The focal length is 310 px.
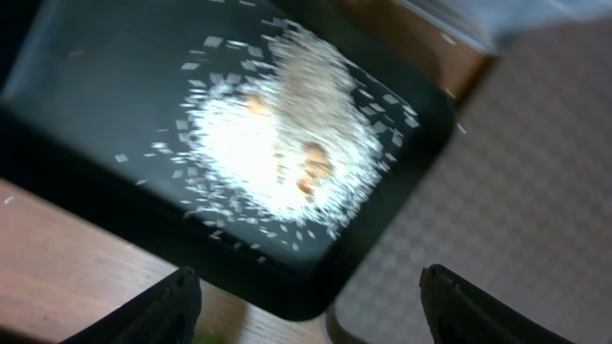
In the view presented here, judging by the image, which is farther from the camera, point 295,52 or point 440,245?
point 440,245

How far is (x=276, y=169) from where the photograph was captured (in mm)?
227

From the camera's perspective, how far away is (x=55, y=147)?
212 millimetres

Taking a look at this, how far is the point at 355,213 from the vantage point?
24.5 cm

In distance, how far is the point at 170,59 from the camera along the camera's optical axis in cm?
20.6

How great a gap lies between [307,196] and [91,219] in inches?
5.56

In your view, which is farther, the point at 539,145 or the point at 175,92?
the point at 539,145

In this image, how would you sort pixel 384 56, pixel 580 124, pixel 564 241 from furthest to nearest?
pixel 564 241 → pixel 580 124 → pixel 384 56

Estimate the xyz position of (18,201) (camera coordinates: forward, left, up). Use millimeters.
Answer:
(220, 208, -20)

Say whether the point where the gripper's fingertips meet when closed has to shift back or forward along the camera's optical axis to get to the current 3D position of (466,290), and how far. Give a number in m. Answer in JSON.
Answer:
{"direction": "back", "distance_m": 0.020}

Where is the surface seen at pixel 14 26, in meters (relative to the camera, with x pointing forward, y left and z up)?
(0.186, 0.177, 0.089)

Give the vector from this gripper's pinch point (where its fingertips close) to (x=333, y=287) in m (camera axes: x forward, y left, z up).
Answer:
(0.130, -0.019, -0.050)

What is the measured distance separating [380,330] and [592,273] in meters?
0.204

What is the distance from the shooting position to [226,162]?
224 millimetres

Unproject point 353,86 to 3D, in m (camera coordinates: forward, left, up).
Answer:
(0.221, -0.032, 0.062)

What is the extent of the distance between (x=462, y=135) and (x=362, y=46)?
10.7cm

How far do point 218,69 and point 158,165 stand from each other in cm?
8.1

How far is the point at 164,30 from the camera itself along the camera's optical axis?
20.1 cm

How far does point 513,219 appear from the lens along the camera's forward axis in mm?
262

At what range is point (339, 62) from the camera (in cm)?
21.7

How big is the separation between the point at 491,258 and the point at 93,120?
33.2 centimetres

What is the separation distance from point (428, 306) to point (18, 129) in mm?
267

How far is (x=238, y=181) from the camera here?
9.00 inches

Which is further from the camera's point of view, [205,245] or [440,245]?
[440,245]

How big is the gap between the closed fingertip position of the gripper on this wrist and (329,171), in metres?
0.141

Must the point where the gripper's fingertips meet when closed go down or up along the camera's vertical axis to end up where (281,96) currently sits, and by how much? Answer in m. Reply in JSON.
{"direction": "up", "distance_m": 0.087}

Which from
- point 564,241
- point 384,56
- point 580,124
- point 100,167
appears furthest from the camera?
point 564,241
